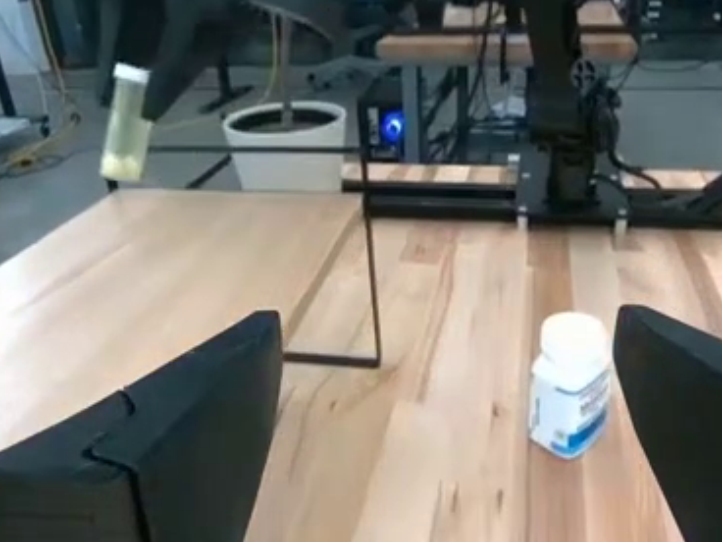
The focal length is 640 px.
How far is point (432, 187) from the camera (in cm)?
81.2
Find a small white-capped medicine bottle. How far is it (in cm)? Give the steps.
Location: (571, 364)
Opposite edges: (565, 458), (575, 313)
Apparent size = √((575 − 565)² + (458 − 313)²) = 145 px
Actual size ≈ 9.4 cm
Distance = focal length × actual size / apparent size = 640 × 9.4 / 145 = 41.5 cm
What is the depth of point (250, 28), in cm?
34.1
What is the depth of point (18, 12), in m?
4.19
